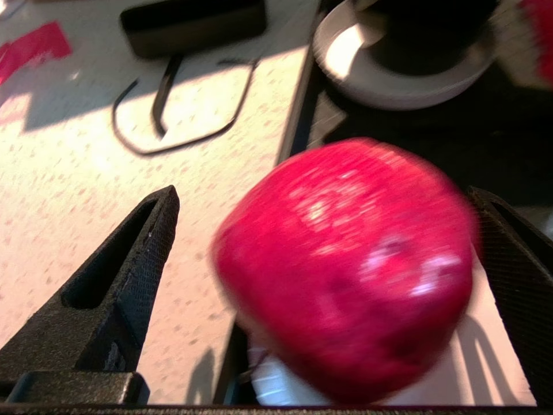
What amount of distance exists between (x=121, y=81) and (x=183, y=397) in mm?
242

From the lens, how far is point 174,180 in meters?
0.24

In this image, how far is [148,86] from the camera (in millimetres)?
291

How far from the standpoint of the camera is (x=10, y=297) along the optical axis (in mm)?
206

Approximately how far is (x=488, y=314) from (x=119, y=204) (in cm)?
21.0

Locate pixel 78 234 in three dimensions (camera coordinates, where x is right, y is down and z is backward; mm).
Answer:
(-117, 16, -223)

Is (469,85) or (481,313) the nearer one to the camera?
(481,313)

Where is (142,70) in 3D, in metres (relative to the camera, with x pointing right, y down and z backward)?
(-0.109, -0.111, -0.303)

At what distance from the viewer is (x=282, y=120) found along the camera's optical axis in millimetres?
250

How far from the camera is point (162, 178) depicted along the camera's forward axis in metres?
0.24

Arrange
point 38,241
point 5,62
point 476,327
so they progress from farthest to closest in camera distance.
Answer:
point 5,62 → point 38,241 → point 476,327

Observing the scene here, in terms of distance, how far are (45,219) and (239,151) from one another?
126mm

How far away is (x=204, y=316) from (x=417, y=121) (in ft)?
0.56

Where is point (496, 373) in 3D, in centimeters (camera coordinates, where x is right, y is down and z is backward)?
(9.2, 7.0, -15.2)

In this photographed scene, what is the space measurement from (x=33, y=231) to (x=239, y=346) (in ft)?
0.49

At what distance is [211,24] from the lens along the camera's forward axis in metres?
0.29

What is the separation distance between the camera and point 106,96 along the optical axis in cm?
29.1

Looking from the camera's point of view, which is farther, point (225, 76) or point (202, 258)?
point (225, 76)

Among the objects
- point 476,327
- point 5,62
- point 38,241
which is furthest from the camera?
point 5,62

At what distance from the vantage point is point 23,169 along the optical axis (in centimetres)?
26.0

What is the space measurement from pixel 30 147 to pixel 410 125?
26.4cm

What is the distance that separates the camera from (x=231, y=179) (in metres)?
0.23
